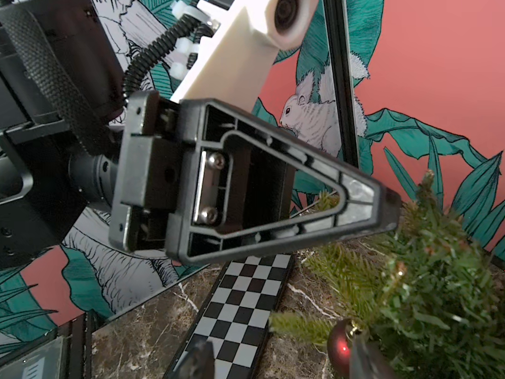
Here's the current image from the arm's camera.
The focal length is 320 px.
The gap from the gripper tips to the red ball is around 3.4 in.
